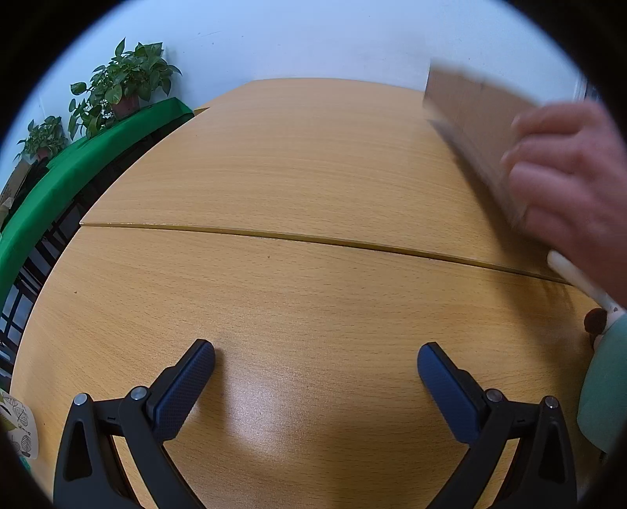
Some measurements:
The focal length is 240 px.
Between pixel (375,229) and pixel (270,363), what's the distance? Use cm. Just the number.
10.9

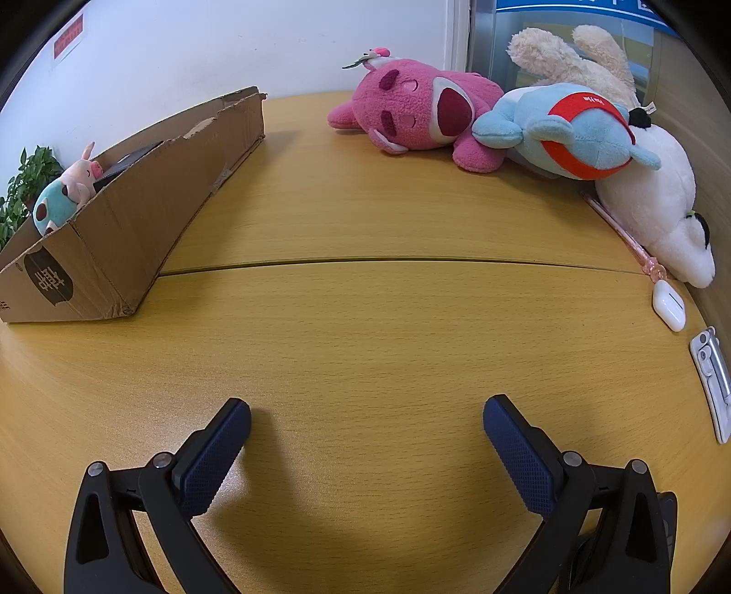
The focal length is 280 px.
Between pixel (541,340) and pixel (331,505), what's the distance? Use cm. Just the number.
15.5

